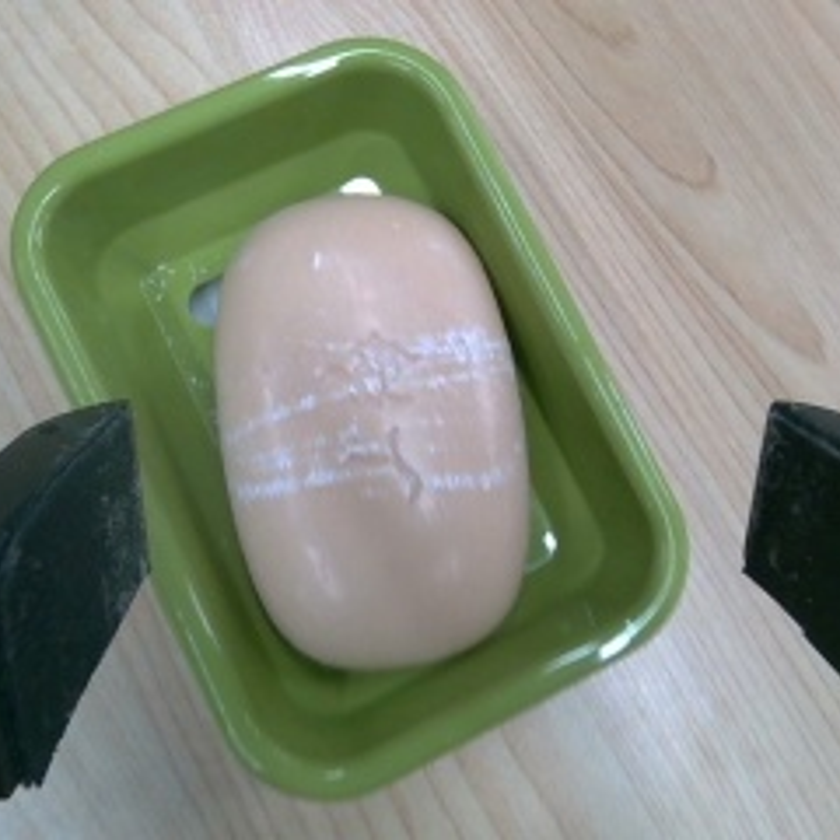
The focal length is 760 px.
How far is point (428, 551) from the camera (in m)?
0.134
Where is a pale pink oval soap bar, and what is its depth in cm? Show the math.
Pixel: (372, 425)
Edges: (342, 196), (400, 661)
Size in pixels = √((400 − 342)² + (661 − 196)²) = 469 px
Actual size ≈ 8.8 cm
Distance from the camera = focal length × actual size ÷ size in pixels = 760 × 8.8 ÷ 469 = 14.3 cm
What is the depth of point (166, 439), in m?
0.153
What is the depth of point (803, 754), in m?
0.171
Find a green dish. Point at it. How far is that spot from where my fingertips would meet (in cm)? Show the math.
Where the fingertips would meet: pixel (464, 463), depth ≈ 11.2 cm
Green dish: pixel (351, 120), depth ≈ 16.6 cm
Ahead = object depth − fingertip depth = 16.6 − 11.2 = 5.4 cm
Right of the fingertips ≈ -2.0 cm
Down from the fingertips ≈ -7.2 cm
Straight-line distance = √(ahead² + right² + down²) = √(5.4² + (-2.0)² + (-7.2)²) = 9.2 cm
